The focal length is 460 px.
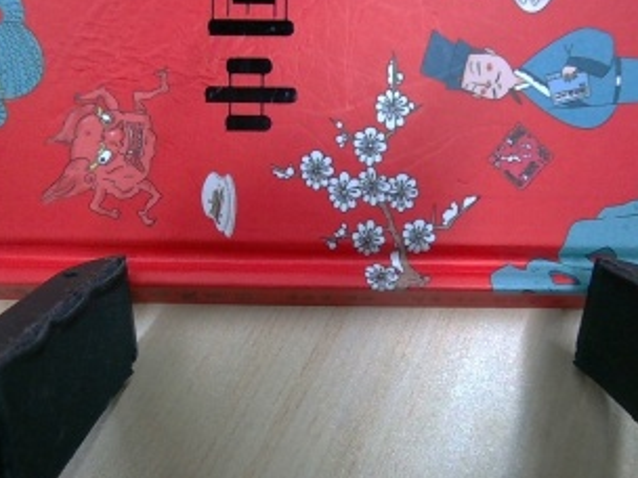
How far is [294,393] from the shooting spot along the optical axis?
9.2 centimetres

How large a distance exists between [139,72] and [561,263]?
8.7 centimetres

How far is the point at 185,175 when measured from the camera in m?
0.086

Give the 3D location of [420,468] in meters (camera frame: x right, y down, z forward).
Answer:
(0.019, 0.044, 0.086)

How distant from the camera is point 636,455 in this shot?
3.44 inches

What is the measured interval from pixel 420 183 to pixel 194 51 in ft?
0.161

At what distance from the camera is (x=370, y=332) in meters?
0.098

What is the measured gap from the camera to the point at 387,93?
8.5 centimetres

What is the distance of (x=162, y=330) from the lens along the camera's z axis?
97 millimetres

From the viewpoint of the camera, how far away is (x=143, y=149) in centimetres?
8.5

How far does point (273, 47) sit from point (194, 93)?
0.68 inches

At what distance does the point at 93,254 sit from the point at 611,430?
4.21 inches

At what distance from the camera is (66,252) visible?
0.285 feet

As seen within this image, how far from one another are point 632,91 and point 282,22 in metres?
0.067

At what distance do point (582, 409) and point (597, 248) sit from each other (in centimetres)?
3.3

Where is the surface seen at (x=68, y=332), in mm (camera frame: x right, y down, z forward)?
(-34, 13, 62)

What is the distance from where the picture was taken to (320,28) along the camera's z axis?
0.085 meters

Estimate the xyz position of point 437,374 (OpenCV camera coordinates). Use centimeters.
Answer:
(2.4, 2.8, 9.4)
